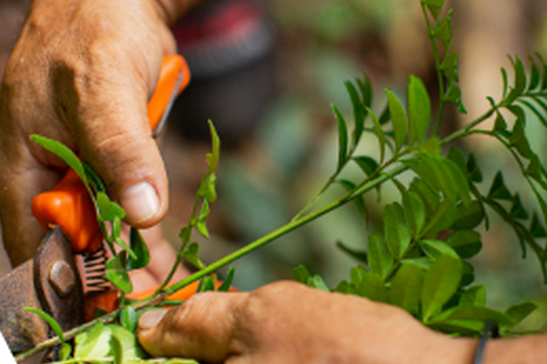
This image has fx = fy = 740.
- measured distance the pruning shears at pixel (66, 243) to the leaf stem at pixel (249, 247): 89 mm
